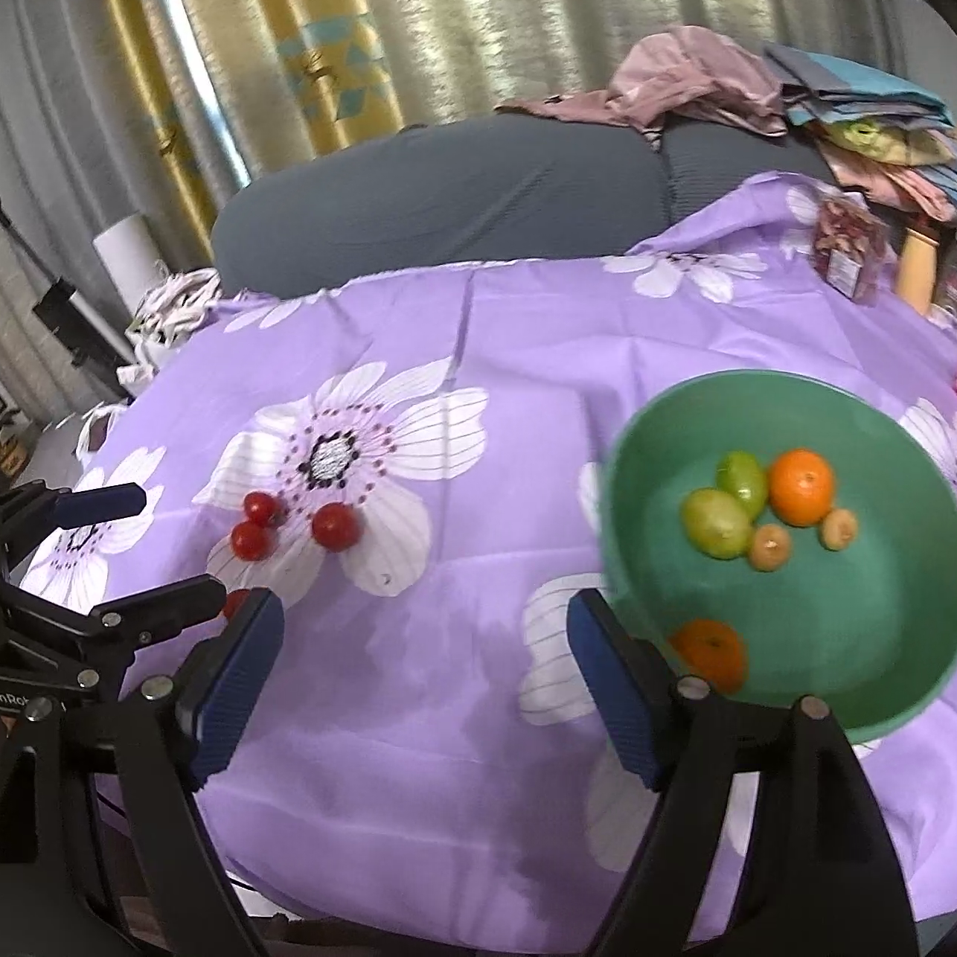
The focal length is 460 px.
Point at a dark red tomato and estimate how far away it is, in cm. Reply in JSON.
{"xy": [335, 525], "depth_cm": 28.7}
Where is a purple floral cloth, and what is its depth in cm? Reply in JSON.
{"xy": [426, 777], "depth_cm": 16.9}
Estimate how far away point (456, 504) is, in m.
0.285
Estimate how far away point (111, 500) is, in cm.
19.9
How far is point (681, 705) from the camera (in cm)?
6.7
